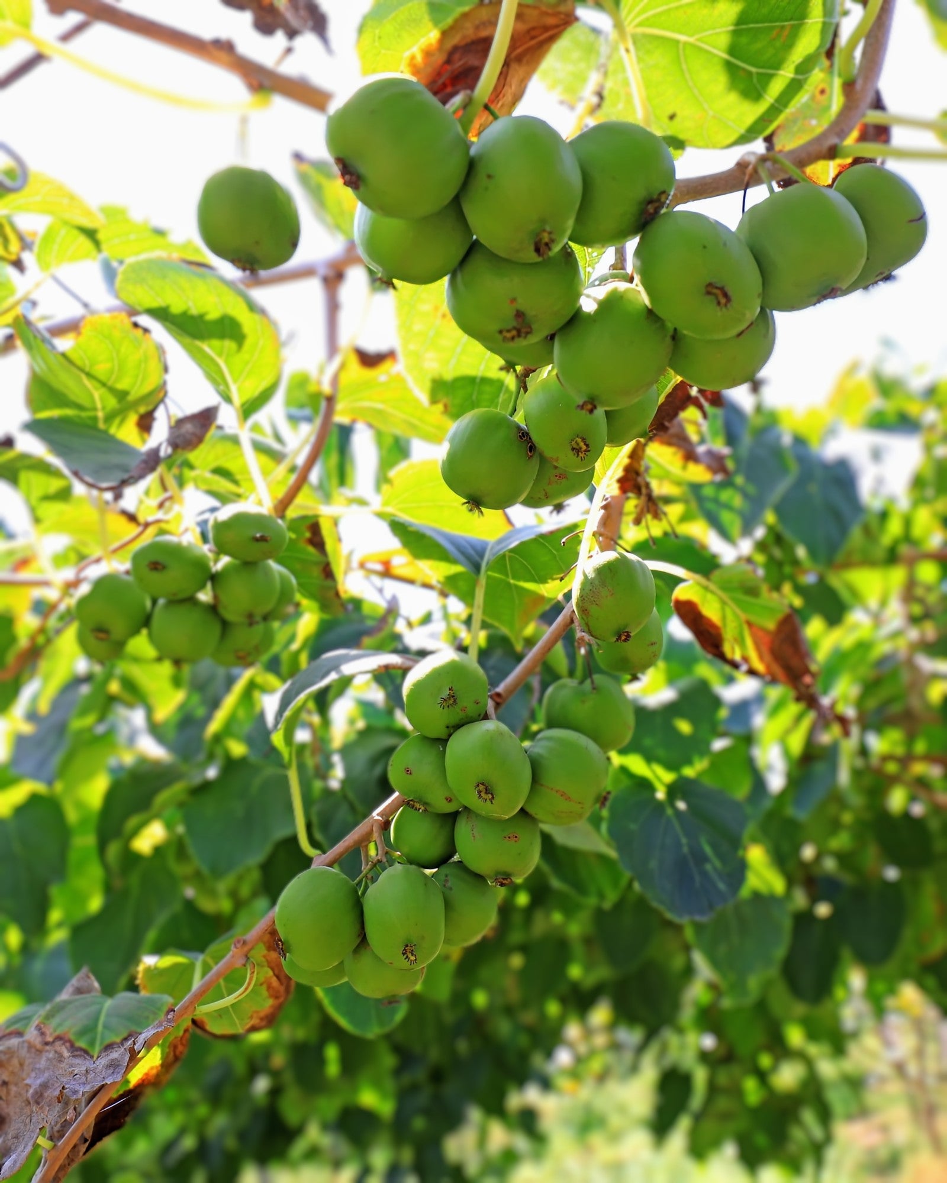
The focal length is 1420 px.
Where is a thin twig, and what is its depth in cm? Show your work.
Position in the image: (325, 402)
Edges: (280, 516), (342, 272)
Apparent size = √((342 - 280)² + (516 - 272)²) = 252 px
Real size ≈ 8.4 cm
Depth = focal length × real size / apparent size = 1420 × 8.4 / 252 = 47.3 cm
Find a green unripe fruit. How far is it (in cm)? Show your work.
Position in the image: (521, 188)
Edges: (518, 115), (524, 261)
Apparent size = √((524 - 518)² + (261 - 115)²) = 146 px
Real size ≈ 2.7 cm
Depth = focal length × real size / apparent size = 1420 × 2.7 / 146 = 26.3 cm
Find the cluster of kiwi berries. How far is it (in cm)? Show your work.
Position in the image: (615, 313)
Edges: (355, 238), (904, 261)
Apparent size = √((904 - 355)² + (261 - 238)²) = 549 px
Real size ≈ 10.4 cm
Depth = focal length × real size / apparent size = 1420 × 10.4 / 549 = 26.9 cm
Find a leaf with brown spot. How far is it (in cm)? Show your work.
Position in the image: (750, 630)
Edges: (685, 582), (844, 720)
Apparent size = √((844 - 685)² + (720 - 582)²) = 211 px
Real size ≈ 6.0 cm
Depth = focal length × real size / apparent size = 1420 × 6.0 / 211 = 40.4 cm
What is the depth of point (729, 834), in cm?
44.1
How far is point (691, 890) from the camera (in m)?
0.432
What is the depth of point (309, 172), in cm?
61.3
